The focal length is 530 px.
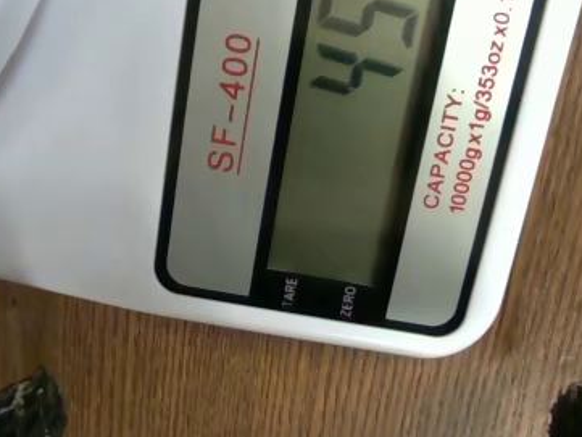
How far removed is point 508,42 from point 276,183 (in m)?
0.044

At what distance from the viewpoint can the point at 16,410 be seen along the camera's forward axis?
0.081 meters

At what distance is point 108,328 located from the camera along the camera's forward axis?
0.123 m

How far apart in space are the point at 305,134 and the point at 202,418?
0.075 m

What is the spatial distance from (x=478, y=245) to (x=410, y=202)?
0.047 feet

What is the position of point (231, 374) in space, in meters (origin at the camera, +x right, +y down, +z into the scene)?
(-0.014, 0.036, 0.120)

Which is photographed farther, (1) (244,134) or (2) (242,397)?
(2) (242,397)

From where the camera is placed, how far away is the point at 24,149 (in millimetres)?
91

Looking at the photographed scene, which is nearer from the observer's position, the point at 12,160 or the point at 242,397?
the point at 12,160

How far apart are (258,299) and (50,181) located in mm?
41

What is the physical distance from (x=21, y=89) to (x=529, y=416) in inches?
4.63

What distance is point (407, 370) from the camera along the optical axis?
0.370 feet

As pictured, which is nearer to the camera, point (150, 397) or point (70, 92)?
point (70, 92)

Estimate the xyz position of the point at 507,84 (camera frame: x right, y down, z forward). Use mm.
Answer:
(35, -22, 84)

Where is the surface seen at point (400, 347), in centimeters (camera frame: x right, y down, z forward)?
(2.0, 2.4, 9.5)

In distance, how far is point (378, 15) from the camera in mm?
84

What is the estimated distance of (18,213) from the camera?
3.70 inches

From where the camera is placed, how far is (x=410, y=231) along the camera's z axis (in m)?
0.090

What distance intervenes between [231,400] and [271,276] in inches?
1.74

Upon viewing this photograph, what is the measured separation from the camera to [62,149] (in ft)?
0.298

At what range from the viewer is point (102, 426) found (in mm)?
129
